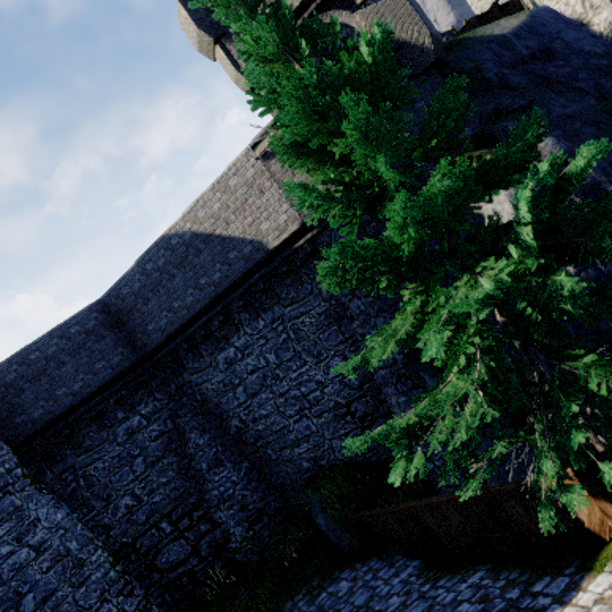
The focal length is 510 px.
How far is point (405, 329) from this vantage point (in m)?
7.77

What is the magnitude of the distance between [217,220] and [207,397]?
262 inches

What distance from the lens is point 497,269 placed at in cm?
634

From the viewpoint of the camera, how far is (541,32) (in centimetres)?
1378

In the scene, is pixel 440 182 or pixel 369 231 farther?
pixel 369 231

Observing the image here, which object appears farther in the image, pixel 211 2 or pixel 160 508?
pixel 160 508

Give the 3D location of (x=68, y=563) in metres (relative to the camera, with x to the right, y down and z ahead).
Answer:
(-6.69, 7.28, 14.40)

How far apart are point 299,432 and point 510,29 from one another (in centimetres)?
1347

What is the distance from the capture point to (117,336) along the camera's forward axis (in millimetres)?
17901

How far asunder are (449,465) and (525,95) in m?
10.3

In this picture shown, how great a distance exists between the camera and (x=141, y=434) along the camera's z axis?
59.5ft

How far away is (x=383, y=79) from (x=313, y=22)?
1.79m

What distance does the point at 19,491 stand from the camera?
14.9 meters

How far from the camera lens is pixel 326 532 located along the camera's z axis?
15019 millimetres

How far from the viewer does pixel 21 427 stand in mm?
17057

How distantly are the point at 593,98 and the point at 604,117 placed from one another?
0.96 metres

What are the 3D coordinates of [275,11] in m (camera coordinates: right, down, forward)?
(-0.48, -4.74, 8.17)

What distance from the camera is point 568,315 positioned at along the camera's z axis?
7.07 metres

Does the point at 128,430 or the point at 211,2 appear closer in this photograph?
the point at 211,2

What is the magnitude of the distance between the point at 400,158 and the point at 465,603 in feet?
22.1

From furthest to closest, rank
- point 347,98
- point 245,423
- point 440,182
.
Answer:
point 245,423 → point 347,98 → point 440,182

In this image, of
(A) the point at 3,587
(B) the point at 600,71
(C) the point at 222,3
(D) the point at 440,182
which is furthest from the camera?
(A) the point at 3,587

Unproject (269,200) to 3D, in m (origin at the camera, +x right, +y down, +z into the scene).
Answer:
(-0.98, -2.88, 13.79)
